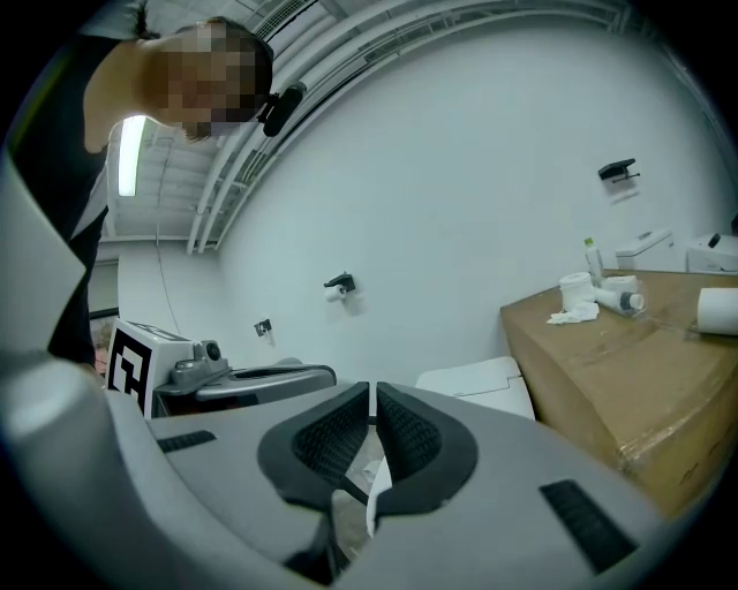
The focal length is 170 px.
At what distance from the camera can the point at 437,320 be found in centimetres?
86.1

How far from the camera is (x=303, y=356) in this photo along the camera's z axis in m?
1.40

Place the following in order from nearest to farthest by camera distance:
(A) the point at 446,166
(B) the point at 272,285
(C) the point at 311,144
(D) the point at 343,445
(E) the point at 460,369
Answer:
(D) the point at 343,445
(E) the point at 460,369
(A) the point at 446,166
(C) the point at 311,144
(B) the point at 272,285

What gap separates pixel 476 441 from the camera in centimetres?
4.3

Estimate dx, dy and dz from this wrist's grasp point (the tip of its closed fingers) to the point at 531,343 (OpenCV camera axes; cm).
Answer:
(42.4, 7.2, 24.7)

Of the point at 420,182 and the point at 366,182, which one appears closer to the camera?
the point at 420,182

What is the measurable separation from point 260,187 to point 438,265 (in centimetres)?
193.1

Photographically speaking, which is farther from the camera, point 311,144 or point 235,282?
point 235,282

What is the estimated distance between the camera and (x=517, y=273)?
2.157 ft

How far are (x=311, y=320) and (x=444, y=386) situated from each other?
1.03 meters

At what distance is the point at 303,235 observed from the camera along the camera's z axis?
1225mm

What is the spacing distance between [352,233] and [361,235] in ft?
0.23

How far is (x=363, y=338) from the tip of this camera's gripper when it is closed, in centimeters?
100.4

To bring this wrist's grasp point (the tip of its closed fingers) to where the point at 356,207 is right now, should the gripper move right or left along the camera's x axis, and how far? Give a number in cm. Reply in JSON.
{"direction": "left", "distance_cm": 8.3}

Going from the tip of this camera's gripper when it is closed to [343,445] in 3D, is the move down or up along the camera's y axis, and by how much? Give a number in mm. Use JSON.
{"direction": "down", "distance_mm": 23}

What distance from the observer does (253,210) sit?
156.9 cm

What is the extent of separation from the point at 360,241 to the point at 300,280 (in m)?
0.60

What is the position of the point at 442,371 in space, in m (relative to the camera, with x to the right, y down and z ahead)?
(0.302, 0.323, 0.682)

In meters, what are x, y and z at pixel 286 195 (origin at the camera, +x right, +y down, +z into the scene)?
(-0.729, -0.866, 1.286)

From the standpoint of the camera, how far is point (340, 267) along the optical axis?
1103 millimetres

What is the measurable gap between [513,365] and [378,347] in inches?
28.46

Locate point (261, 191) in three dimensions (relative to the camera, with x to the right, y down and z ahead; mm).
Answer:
(-1145, -1083, 1470)

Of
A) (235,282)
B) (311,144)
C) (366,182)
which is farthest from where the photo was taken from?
(235,282)

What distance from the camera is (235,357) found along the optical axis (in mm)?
2014

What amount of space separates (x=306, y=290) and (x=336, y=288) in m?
0.39

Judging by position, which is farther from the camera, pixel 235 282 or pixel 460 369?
pixel 235 282

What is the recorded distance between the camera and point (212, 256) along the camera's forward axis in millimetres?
2106
